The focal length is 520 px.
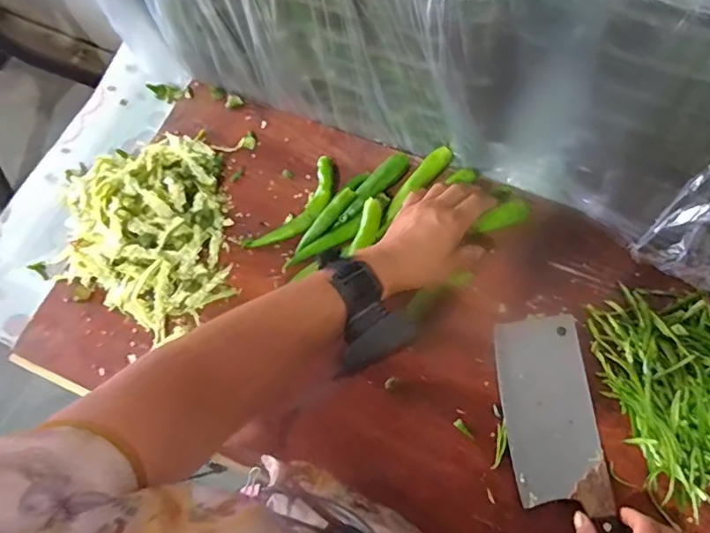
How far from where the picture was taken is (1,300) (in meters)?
0.672

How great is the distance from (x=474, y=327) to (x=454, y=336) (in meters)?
0.024

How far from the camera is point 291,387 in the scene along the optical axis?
0.527m

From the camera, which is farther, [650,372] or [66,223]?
[66,223]

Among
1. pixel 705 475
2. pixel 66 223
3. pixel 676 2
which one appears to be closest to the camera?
pixel 676 2

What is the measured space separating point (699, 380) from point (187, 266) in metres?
0.550

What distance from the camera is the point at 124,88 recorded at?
739 mm

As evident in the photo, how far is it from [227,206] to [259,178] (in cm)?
5.1

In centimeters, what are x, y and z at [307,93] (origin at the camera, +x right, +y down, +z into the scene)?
(-5.1, -20.7, 64.5)

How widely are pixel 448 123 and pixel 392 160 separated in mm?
84

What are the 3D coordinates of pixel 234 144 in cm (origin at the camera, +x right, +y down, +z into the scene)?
(-14.3, -15.2, 68.2)

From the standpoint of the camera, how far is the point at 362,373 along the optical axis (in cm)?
53.3

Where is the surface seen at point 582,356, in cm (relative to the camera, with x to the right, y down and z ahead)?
(23.9, 9.4, 50.4)

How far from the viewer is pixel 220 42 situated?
615mm

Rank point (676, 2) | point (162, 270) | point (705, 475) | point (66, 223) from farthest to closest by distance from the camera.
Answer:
point (66, 223) → point (162, 270) → point (705, 475) → point (676, 2)

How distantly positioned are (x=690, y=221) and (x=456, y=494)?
0.351 metres

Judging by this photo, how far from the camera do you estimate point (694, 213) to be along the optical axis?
1.457ft

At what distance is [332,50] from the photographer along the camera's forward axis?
0.518m

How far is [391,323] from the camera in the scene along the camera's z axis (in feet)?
1.763

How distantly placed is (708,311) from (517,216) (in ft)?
0.721

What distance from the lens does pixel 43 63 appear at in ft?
5.447

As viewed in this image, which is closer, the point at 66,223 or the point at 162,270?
the point at 162,270

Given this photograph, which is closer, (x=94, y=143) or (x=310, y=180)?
(x=310, y=180)
